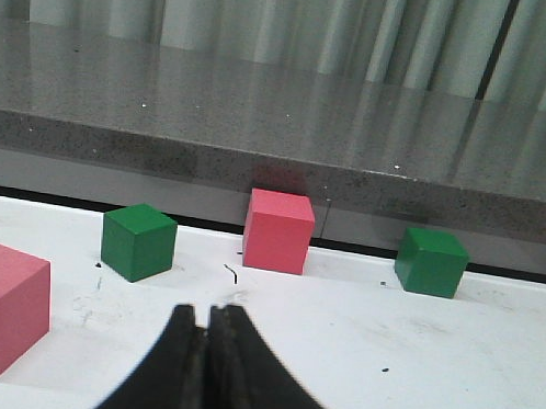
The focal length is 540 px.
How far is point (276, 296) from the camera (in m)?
0.485
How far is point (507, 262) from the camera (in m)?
0.591
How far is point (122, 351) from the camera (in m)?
0.387
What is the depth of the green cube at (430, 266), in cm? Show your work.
Physical span ≈ 6.6 cm
Opposite edges: (426, 294), (437, 230)
Apparent span = √((437 − 426)² + (294 − 230)²) = 65 px
Depth = focal length × physical span ÷ apparent span = 540 × 6.6 ÷ 65 = 54.8 cm
